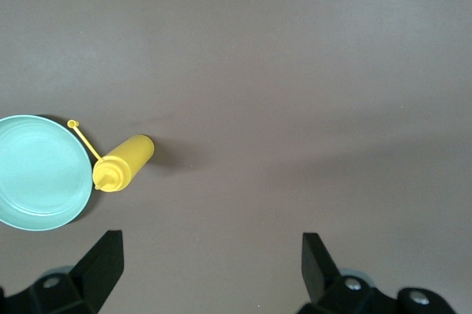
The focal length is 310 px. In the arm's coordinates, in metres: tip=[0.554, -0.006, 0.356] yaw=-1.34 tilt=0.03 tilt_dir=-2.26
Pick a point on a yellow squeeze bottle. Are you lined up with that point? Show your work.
Yellow squeeze bottle: pixel (115, 170)
Going straight down, the gripper lands at: (223, 134)
Gap right in the image: about -0.132 m
Gap up in the image: about -0.019 m
Image right, in the arm's axes = (cos(yaw), sin(yaw)) = (cos(-1.34), sin(-1.34)) = (0.229, -0.973)
Image up, in the arm's axes = (-sin(yaw), cos(yaw)) = (0.973, 0.229)
Move = gap right * image right + gap up * image up = -0.132 * (0.229, -0.973) + (-0.019) * (0.973, 0.229) = (-0.049, 0.124) m
New position = tip + move = (0.554, -0.006) + (-0.049, 0.124) = (0.505, 0.118) m
Distance to move = sqrt((-0.049)^2 + 0.124^2) = 0.133 m
Lined up (within 0.02 m)? 0.133 >= 0.02, so no
